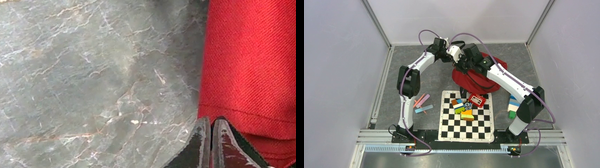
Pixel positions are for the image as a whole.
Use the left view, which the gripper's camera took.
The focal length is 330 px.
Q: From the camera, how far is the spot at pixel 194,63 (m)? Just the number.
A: 0.229
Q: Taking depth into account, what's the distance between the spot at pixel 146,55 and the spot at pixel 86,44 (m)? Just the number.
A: 0.037
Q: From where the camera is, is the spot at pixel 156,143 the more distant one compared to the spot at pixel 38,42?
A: Yes.
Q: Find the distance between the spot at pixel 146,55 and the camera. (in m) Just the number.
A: 0.216
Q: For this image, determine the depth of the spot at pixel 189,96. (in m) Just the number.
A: 0.232
